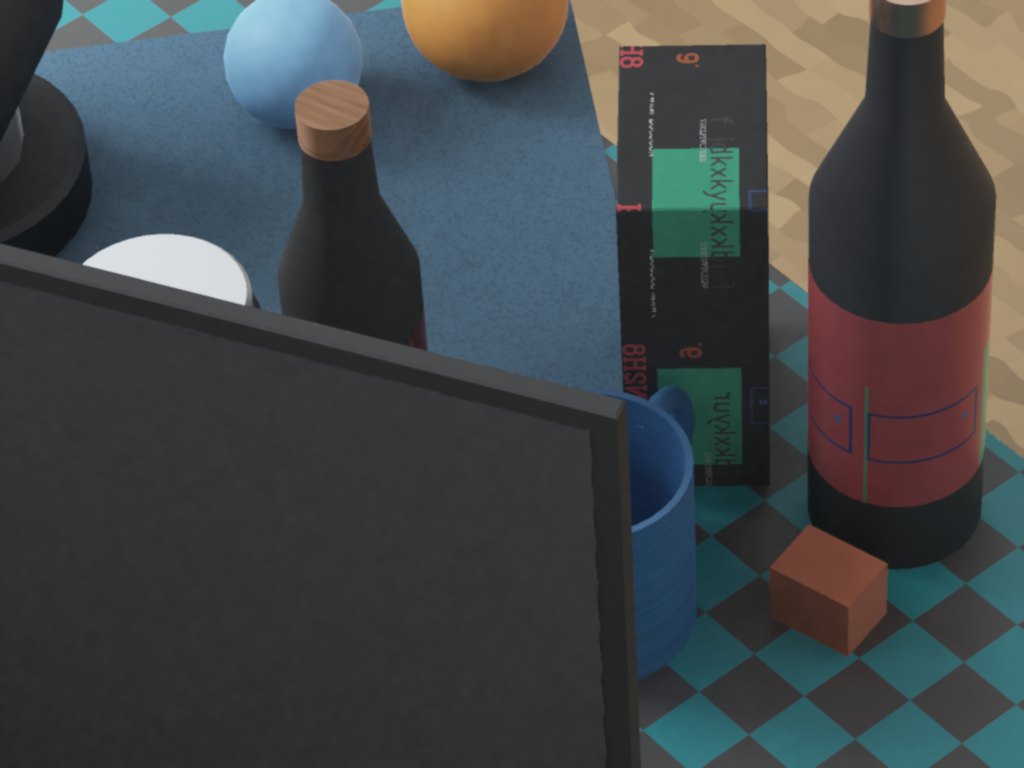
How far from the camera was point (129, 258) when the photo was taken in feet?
6.01

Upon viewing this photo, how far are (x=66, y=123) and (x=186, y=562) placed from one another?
0.64m

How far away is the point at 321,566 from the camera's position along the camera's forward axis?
1393mm

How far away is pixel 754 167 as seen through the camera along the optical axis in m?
1.79

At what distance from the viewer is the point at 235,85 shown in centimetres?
204.1

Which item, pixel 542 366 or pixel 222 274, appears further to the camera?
pixel 542 366

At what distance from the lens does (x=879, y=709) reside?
71.02 inches

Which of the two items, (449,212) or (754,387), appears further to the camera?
(449,212)

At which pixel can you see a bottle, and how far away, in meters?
(900,307), 1.743 meters

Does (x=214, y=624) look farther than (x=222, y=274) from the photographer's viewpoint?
No

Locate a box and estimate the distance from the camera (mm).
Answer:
(697, 245), 1789 mm

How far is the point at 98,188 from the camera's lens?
204.8 centimetres

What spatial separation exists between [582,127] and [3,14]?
0.955 ft

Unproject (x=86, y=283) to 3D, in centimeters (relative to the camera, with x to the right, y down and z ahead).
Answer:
(-13.2, -3.1, 133.8)

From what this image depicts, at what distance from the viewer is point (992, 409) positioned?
9.064 ft

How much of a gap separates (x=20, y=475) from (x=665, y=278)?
45.2 centimetres

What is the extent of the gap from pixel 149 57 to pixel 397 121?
13.4cm

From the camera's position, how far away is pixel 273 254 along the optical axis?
201.1cm

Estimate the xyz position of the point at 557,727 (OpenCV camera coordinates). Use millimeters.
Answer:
(15, 112, 1405)
